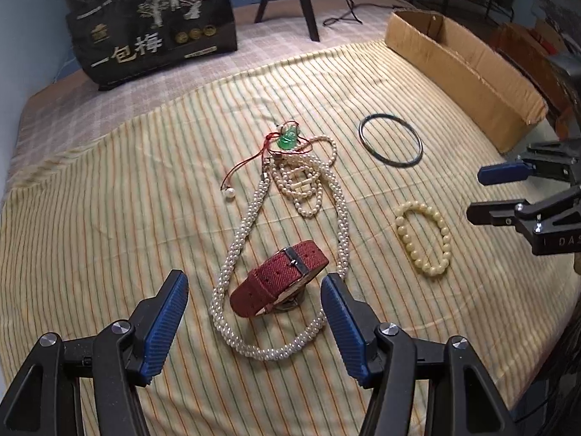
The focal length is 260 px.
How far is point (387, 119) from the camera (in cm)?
24.7
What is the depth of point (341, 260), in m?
0.183
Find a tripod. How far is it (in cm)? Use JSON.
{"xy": [306, 5], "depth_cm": 31.5}
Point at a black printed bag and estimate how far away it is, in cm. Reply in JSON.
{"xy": [174, 16], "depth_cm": 27.7}
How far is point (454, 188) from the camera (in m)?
0.200
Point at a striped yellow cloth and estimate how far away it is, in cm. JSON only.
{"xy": [94, 227], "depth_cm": 21.7}
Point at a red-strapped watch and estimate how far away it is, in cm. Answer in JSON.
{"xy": [278, 281], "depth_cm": 13.4}
